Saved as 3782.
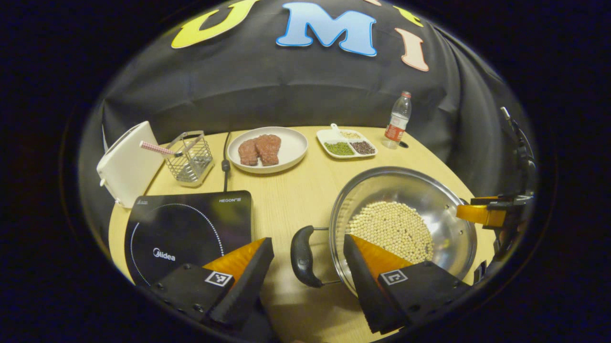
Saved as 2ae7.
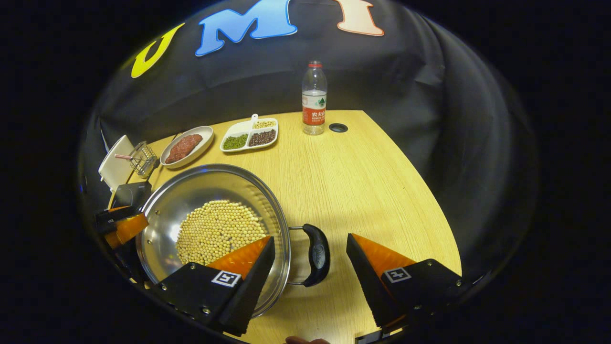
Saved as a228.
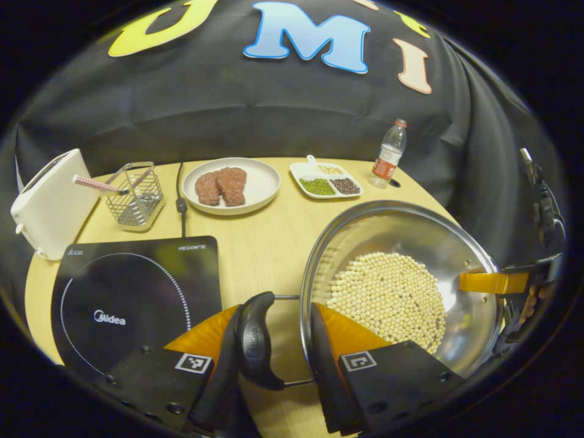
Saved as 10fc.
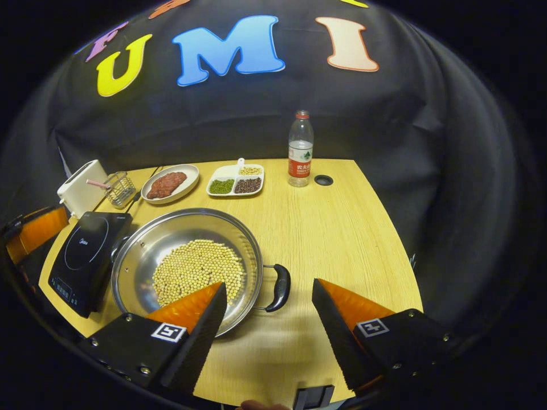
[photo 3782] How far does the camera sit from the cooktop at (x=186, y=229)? I'd say 16.2 centimeters.
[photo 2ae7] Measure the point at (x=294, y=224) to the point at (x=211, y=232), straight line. roughly 13.8 centimeters
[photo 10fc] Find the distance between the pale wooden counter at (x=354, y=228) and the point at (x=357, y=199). 10.8 centimeters or so.
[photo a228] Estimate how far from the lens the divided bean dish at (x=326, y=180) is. The camera is 48.8 centimeters from the divided bean dish at (x=326, y=180).
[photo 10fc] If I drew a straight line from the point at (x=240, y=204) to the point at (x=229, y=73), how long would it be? Close to 45.0 centimeters.
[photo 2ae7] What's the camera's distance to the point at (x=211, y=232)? 19.4 centimeters from the camera.
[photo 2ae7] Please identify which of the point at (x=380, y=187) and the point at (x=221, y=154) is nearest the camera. That's the point at (x=380, y=187).
